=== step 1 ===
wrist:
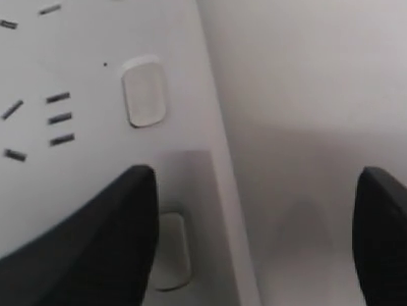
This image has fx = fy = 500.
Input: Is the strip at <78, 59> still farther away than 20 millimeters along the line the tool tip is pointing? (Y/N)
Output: Y.
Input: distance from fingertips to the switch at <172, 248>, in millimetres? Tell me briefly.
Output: roughly 22 millimeters
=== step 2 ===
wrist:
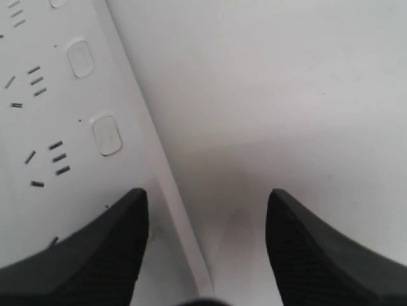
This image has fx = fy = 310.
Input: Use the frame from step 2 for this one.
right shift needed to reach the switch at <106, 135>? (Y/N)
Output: N.
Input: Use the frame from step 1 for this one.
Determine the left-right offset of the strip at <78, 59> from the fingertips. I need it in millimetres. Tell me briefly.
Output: Should be 50 millimeters left.
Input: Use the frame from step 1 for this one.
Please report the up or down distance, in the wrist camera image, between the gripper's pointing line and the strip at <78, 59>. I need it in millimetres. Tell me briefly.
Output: I'd say 30 millimeters up.
